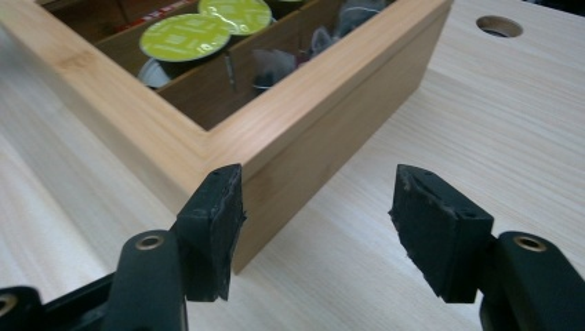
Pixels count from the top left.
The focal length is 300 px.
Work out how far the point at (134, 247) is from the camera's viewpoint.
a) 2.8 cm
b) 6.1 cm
b
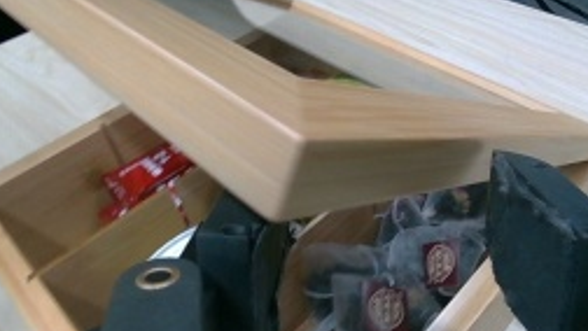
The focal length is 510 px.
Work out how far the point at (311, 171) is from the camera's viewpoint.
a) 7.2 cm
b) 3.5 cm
a
